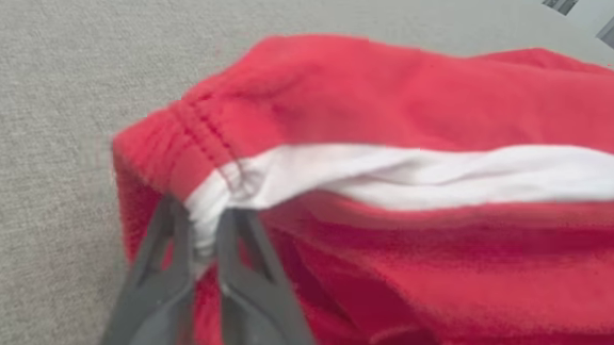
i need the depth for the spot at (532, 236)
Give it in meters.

0.138 meters.

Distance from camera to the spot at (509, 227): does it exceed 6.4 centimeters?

Yes.

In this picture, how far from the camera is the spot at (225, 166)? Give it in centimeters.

9.7 centimeters.

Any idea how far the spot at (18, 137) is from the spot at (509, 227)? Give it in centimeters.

14.9 centimeters.

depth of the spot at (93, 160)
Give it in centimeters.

17.1 centimeters.

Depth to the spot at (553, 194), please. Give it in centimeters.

12.7 centimeters.

